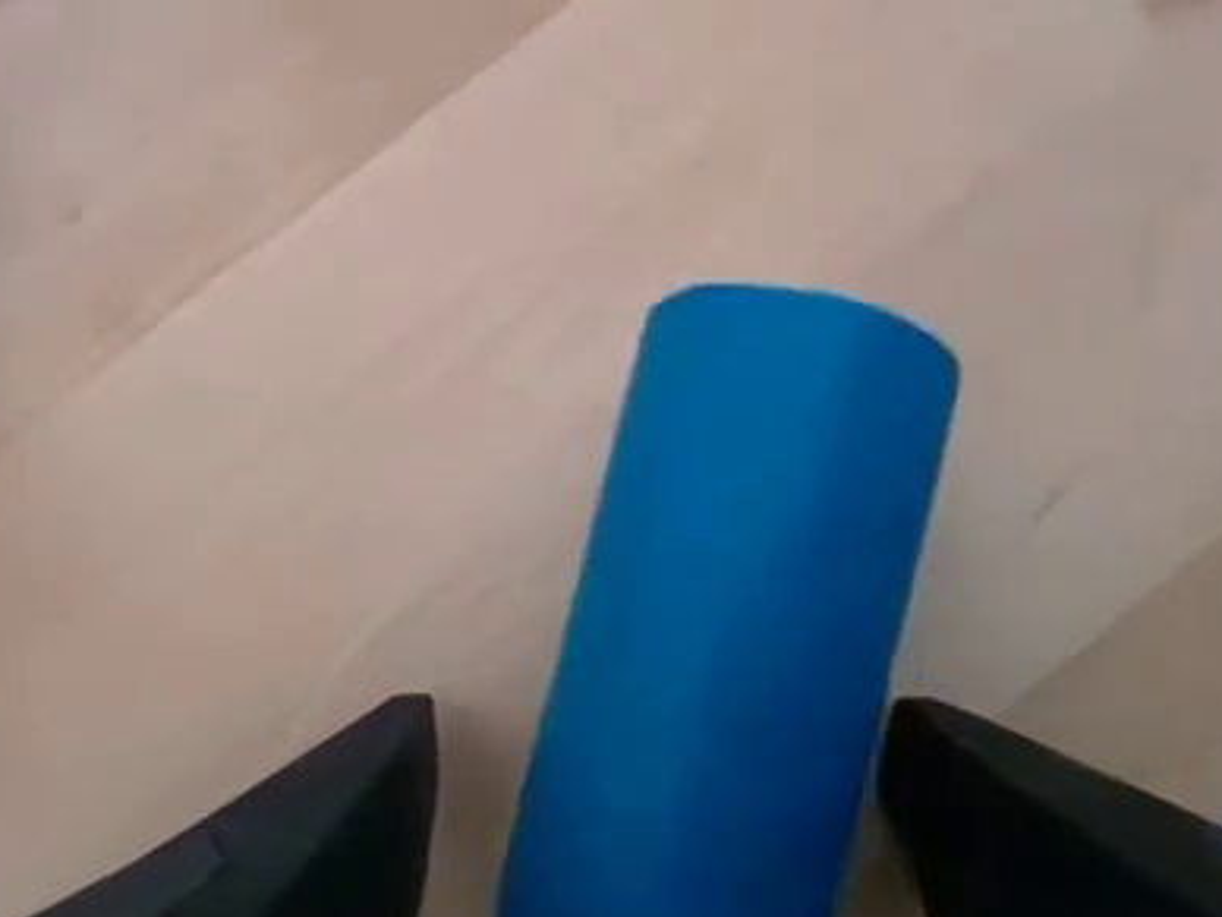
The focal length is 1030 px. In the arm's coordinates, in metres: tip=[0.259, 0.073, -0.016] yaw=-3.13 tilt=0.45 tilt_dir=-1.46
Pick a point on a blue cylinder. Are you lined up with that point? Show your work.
Blue cylinder: pixel (729, 647)
Spot straight below the gripper: (663, 756)
Gap right in the picture ≈ 0.004 m
Gap up in the picture ≈ 0.011 m
Picture right, in the arm's axes = (cos(yaw), sin(yaw)) = (cos(-3.13), sin(-3.13)) = (-1.000, -0.012)
Picture up, in the arm's axes = (-sin(yaw), cos(yaw)) = (0.012, -1.000)
Move = gap right × picture right + gap up × picture up = 0.004 × (-1.000, -0.012) + 0.011 × (0.012, -1.000) = (-0.004, -0.011) m
New position = tip + move = (0.259, 0.073) + (-0.004, -0.011) = (0.255, 0.062) m
Length of the move = √((-0.004)² + (-0.011)²) = 0.012 m
Lined up (within 0.02 m)? 0.012 < 0.02, so yes
